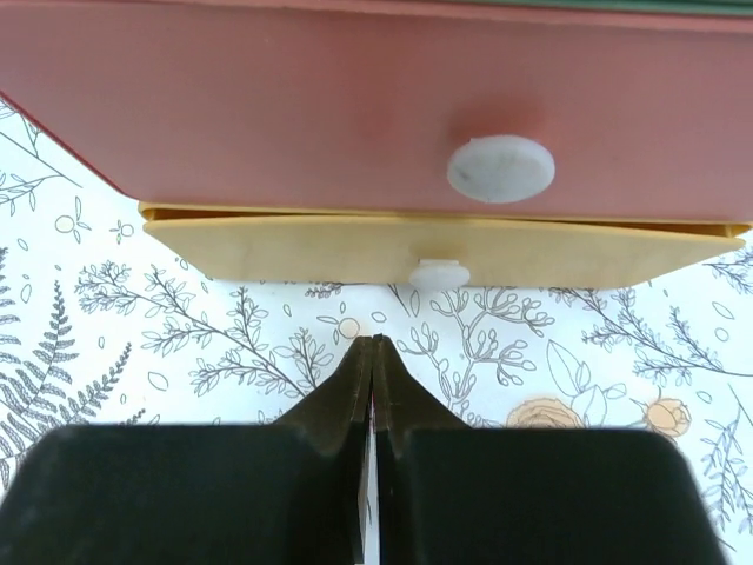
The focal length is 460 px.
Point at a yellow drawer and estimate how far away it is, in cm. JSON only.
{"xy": [304, 247], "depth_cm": 15.7}
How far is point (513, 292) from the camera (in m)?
0.208
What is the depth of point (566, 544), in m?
0.029
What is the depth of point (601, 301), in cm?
20.9
